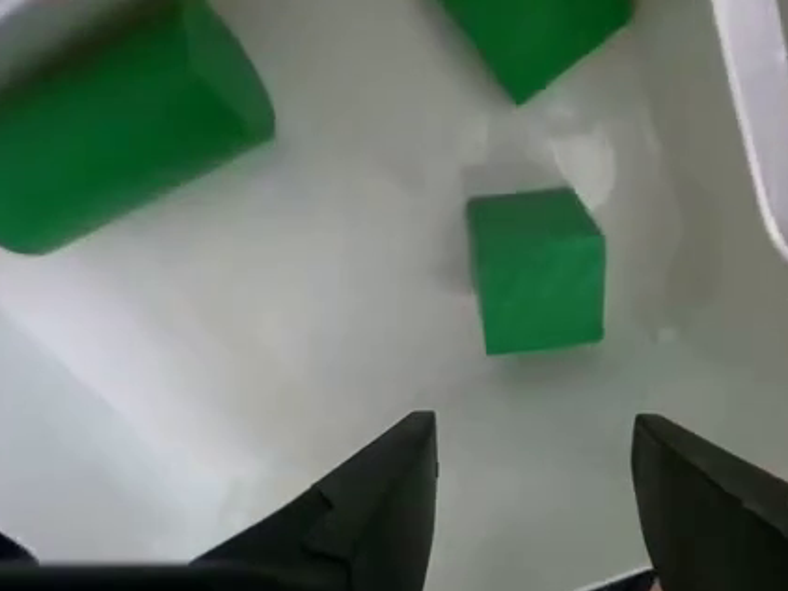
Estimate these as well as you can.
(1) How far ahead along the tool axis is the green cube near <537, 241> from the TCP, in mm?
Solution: 46
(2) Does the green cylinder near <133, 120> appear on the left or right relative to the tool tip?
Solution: left
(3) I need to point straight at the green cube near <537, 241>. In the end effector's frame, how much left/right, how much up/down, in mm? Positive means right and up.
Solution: 2, 26
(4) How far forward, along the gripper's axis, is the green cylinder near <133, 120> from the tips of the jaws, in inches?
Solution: 1.1
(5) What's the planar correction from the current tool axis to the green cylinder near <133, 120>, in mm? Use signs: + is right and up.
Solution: -78, 54
